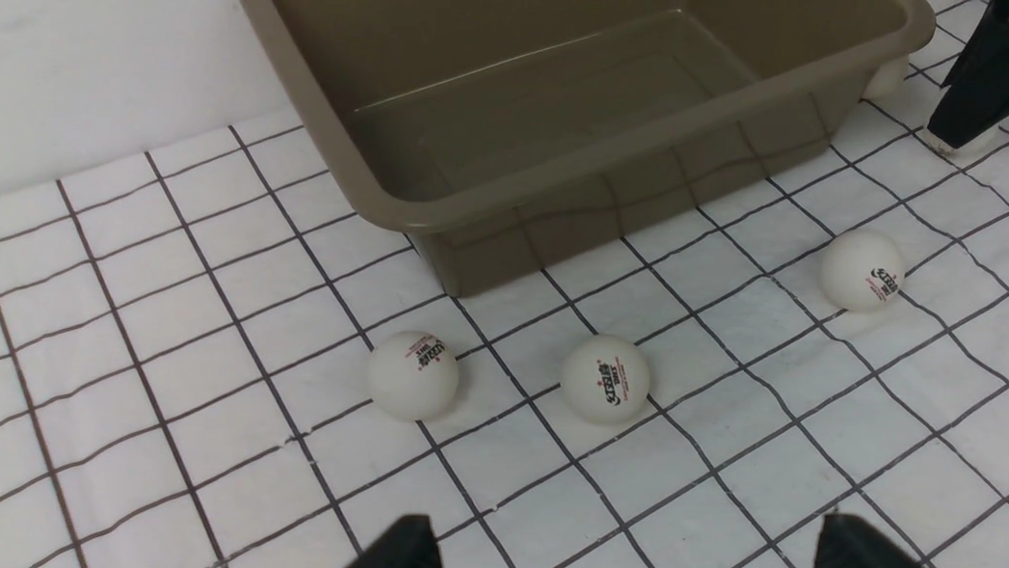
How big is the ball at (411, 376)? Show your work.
Physical span ≈ 3.9 cm
Edge pixels: (367, 376), (458, 376)
Span in the image = 458 - 367 = 91 px
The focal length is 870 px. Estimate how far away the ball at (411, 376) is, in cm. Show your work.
Distance from the camera = focal length × physical span / span in the image = 870 × 3.9 / 91 = 37.3 cm
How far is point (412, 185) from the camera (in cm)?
49.0
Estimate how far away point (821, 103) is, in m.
0.449
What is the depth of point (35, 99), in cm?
45.2
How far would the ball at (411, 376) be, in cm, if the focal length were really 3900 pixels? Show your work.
Distance from the camera = focal length × physical span / span in the image = 3900 × 3.9 / 91 = 167.1 cm
